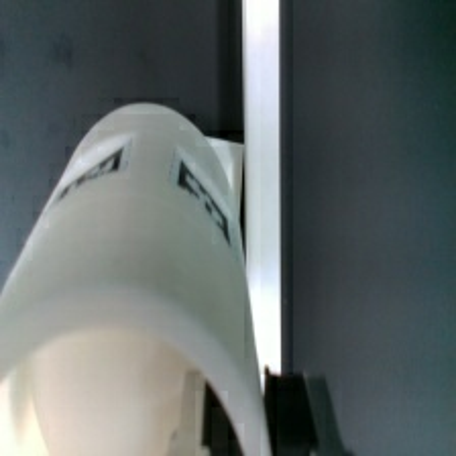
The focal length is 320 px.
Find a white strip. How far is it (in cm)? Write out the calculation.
Pixel: (261, 25)
Edge pixels: (246, 186), (277, 186)
Size in the image = 277 - 246 = 31 px
Actual size ~ 1.9 cm
Depth = focal length * actual size / size in the image = 320 * 1.9 / 31 = 19.6 cm
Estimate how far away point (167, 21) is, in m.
0.22
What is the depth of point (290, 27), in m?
0.23
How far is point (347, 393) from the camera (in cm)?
24.8
